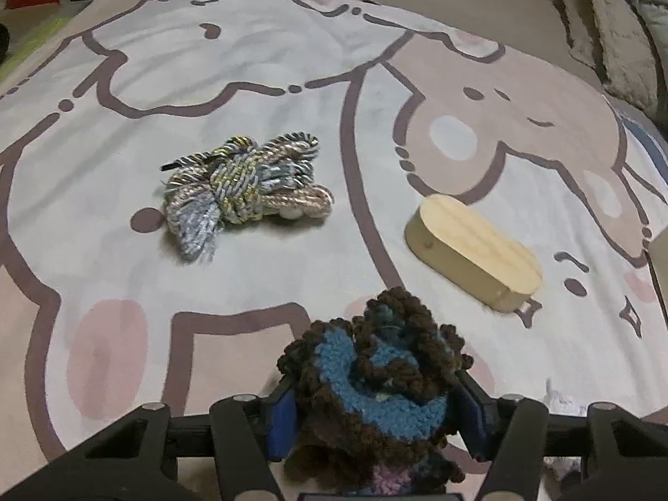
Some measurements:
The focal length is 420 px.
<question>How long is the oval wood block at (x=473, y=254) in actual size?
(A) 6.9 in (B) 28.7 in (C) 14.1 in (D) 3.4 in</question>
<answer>(D)</answer>
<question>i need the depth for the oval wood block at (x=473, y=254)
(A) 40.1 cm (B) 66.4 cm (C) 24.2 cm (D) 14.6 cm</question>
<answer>(C)</answer>
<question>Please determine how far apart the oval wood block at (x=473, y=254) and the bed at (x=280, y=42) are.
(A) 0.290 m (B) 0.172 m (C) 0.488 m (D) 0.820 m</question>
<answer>(A)</answer>
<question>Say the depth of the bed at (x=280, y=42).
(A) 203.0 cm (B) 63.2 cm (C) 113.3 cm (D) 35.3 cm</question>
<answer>(D)</answer>
